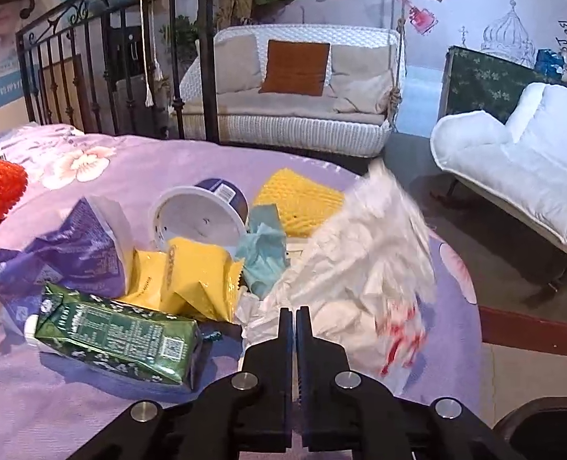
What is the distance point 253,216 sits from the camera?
0.823 feet

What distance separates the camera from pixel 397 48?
1362mm

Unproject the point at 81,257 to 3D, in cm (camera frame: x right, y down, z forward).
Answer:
(-15.6, 2.0, 21.5)

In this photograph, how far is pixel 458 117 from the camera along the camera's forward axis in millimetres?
1047

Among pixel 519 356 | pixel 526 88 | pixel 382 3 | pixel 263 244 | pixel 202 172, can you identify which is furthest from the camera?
pixel 382 3

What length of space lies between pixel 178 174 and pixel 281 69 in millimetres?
1520

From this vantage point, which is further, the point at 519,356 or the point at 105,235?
the point at 519,356

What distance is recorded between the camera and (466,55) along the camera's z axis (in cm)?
153.9

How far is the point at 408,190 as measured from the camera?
4.726ft

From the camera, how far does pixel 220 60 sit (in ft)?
5.556

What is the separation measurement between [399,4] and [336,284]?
249.4cm

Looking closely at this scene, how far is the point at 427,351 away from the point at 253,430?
175mm

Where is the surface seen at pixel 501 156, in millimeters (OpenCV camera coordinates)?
(784, -275, 954)

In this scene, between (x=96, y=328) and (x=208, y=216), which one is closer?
(x=96, y=328)

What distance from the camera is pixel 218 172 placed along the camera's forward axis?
1.358 ft

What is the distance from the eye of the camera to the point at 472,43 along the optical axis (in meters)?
1.743

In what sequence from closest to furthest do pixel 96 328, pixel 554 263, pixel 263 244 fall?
1. pixel 96 328
2. pixel 263 244
3. pixel 554 263

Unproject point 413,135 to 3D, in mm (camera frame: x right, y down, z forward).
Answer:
(955, -706, 2187)

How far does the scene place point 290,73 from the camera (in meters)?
1.669

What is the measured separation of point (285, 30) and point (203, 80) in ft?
3.623

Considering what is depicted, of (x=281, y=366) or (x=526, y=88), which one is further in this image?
(x=526, y=88)

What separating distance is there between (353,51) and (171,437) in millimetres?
1805

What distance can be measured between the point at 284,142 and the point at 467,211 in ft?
2.869
